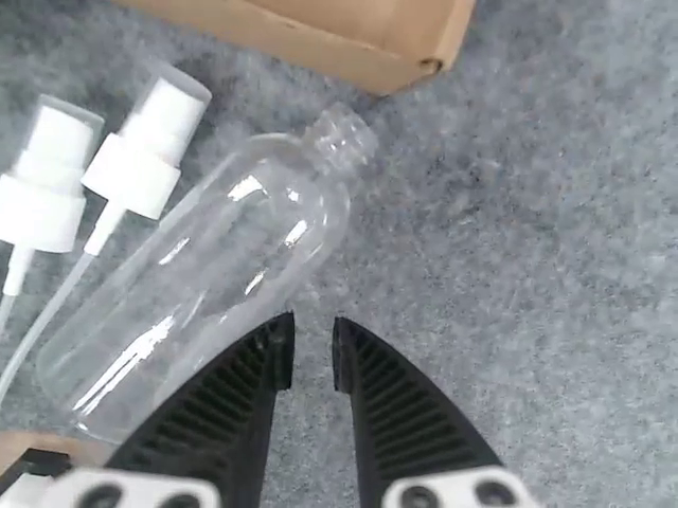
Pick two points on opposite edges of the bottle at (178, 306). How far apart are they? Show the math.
Actual size ≈ 14.4 cm
Opposite edges: (69, 415), (363, 122)
Apparent size = sqrt((363 - 69)^2 + (415 - 122)^2) = 415 px
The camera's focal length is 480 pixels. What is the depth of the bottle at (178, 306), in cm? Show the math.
Depth = focal length * actual size / apparent size = 480 * 14.4 / 415 = 16.7 cm
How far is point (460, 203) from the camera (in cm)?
17.4
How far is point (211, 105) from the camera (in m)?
0.15
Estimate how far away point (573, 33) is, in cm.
16.8
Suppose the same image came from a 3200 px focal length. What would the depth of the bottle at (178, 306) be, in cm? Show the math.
Depth = focal length * actual size / apparent size = 3200 * 14.4 / 415 = 111.0 cm
